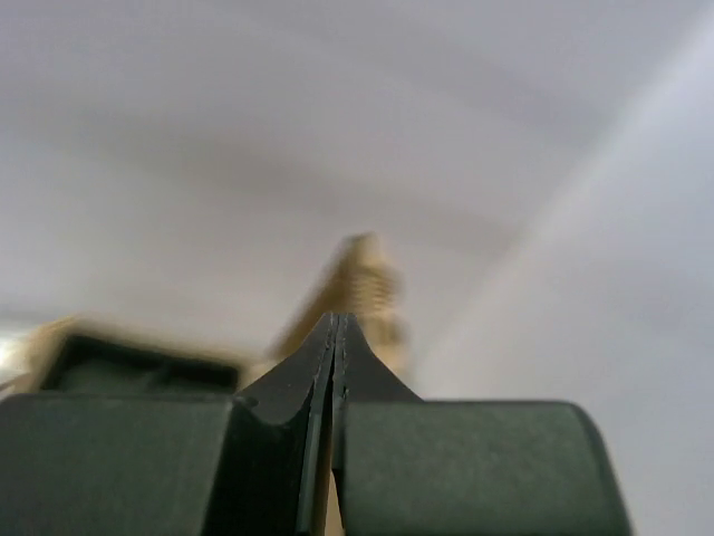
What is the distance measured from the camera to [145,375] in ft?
1.68

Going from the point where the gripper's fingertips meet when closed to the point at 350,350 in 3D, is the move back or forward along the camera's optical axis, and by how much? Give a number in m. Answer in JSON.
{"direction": "back", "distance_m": 0.042}

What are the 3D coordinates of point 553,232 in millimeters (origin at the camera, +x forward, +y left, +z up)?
(613, -277, 59)

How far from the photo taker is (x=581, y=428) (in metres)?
0.03

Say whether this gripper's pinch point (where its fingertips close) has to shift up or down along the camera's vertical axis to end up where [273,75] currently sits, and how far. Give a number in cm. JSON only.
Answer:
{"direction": "up", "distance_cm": 22.2}

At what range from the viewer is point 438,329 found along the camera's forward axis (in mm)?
792

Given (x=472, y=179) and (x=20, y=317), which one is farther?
(x=20, y=317)

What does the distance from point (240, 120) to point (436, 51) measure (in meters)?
0.22

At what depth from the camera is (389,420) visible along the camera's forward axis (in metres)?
0.03

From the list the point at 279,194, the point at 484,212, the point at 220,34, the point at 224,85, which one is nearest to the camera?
the point at 220,34

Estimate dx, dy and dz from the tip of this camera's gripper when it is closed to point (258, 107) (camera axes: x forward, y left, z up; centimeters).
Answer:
(31.9, 10.0, 19.6)

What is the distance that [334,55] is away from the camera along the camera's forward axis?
445 mm

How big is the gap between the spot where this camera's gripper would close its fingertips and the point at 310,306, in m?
0.34

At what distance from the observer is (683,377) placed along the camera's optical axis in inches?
16.87

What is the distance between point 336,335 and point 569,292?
21.02 inches

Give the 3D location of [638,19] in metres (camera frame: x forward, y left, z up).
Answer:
(0.470, -0.306, 0.277)

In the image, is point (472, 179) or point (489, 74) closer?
point (489, 74)

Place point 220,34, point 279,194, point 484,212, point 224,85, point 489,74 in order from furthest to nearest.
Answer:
point 484,212, point 279,194, point 489,74, point 224,85, point 220,34

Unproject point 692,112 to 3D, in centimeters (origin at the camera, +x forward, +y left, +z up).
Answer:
(47.1, -36.5, 17.7)

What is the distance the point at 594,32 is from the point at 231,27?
1.258 ft

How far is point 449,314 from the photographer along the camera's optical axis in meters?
0.77

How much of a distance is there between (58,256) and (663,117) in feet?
2.49

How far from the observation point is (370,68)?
0.46 m

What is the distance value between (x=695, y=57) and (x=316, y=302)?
0.50 meters

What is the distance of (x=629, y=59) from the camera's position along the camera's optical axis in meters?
0.50

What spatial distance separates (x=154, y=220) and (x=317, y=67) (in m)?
0.28
